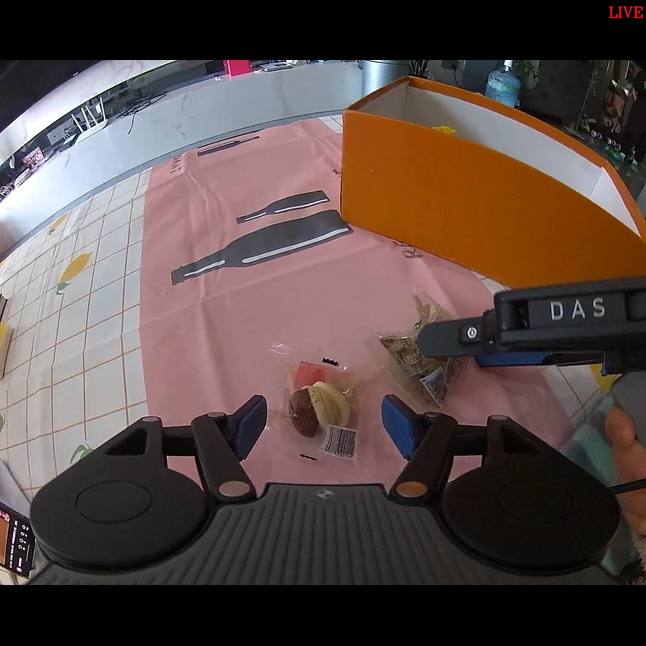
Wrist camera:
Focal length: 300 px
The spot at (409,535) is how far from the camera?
approx. 45 mm
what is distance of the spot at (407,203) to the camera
approx. 228 mm
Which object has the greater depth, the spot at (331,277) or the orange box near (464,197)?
the spot at (331,277)
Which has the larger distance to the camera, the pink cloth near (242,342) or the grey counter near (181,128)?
the grey counter
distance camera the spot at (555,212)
approx. 161 mm
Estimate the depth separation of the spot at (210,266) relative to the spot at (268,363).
approx. 48 mm
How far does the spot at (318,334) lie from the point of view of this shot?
approx. 220 mm
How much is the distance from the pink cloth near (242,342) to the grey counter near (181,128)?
approx. 1574 mm
